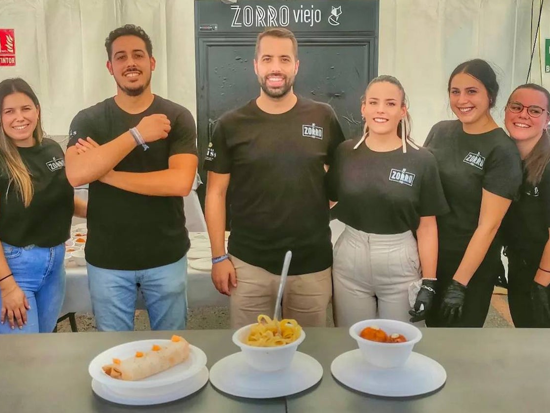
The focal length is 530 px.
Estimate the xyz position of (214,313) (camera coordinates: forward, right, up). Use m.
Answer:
(1.91, -0.22, -0.38)

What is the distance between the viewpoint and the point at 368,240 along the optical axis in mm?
1675

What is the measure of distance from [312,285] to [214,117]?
0.65 metres

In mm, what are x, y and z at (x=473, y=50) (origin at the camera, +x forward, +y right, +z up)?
(1798, 672, 527)

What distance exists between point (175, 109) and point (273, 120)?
34 centimetres

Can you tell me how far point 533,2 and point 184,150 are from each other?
131 centimetres

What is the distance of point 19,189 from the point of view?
66.0 inches

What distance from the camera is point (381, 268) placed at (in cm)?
167

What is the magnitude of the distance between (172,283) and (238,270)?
23 cm

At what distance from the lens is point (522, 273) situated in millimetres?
1797

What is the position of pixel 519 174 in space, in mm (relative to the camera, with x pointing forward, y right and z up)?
(1705, 786, 103)

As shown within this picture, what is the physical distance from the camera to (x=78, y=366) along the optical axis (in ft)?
3.60

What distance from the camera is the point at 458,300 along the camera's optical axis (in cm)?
177

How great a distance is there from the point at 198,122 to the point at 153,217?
0.36 metres

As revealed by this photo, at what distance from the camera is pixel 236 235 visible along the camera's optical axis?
178cm

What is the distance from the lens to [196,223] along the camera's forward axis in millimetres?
1771

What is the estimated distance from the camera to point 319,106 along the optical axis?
1.76 meters

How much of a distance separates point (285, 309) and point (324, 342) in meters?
0.61
